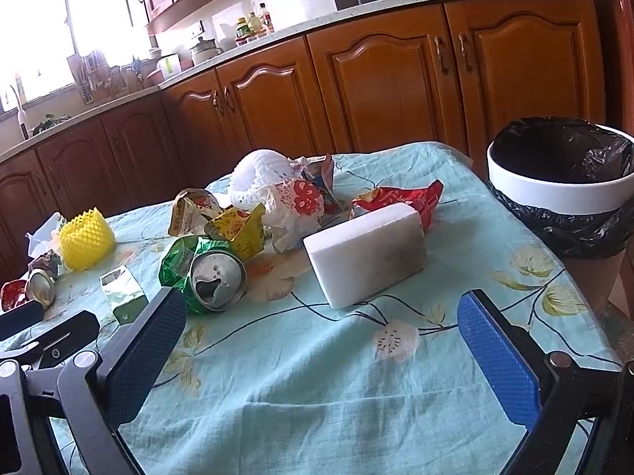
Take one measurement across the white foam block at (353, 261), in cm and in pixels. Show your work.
Actual size ≈ 8.0 cm
Opposite edges: (316, 276), (424, 234)
Apparent size = √((424 − 316)² + (276 − 234)²) = 116 px
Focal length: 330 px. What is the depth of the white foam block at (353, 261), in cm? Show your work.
Depth = focal length × actual size ÷ apparent size = 330 × 8.0 ÷ 116 = 22.8 cm
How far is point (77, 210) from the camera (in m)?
1.14
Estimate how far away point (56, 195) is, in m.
1.06
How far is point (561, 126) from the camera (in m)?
0.34
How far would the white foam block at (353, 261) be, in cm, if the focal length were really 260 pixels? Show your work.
Depth = focal length × actual size ÷ apparent size = 260 × 8.0 ÷ 116 = 17.9 cm
